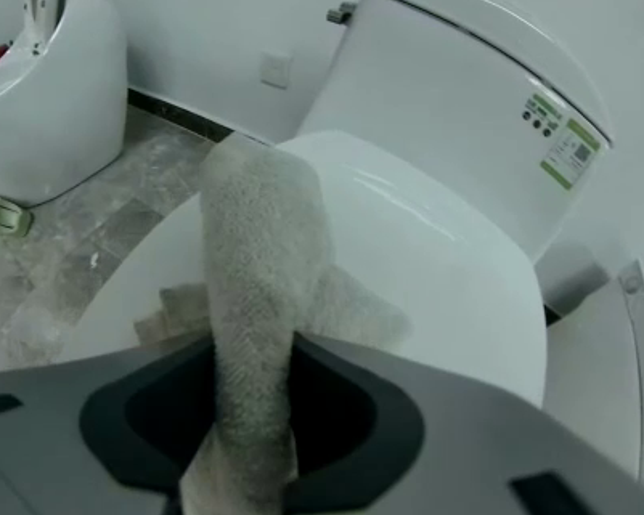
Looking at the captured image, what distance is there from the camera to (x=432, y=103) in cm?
26.0

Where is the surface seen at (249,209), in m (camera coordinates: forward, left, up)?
(0.100, 0.031, 0.021)

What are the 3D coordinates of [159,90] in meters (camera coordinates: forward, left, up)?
(0.673, 0.621, 0.667)

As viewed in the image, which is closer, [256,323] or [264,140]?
[256,323]

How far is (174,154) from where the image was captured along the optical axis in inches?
27.86

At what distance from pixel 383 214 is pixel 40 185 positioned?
34.54 inches

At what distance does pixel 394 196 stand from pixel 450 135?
0.15 m

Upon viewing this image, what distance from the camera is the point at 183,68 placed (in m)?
0.58

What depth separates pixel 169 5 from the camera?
398 millimetres

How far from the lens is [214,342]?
3.62 inches

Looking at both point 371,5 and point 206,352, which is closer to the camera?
point 206,352

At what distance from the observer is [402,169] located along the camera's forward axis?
23.8 centimetres

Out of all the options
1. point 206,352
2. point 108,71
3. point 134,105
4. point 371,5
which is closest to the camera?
point 206,352

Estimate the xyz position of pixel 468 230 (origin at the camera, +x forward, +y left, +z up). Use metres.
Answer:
(0.226, -0.139, 0.022)

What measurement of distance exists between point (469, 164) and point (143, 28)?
105.9 cm

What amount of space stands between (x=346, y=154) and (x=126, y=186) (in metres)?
0.75

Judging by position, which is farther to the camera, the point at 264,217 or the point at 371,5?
the point at 371,5

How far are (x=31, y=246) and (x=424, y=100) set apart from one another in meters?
0.97

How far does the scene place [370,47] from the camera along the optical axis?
0.766 ft

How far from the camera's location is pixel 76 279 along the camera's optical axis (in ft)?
1.39

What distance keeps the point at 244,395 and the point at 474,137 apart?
0.35 m

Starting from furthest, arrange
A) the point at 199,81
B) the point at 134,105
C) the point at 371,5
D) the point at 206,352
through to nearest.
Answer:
the point at 134,105
the point at 199,81
the point at 371,5
the point at 206,352

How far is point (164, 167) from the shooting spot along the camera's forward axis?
26.37 inches
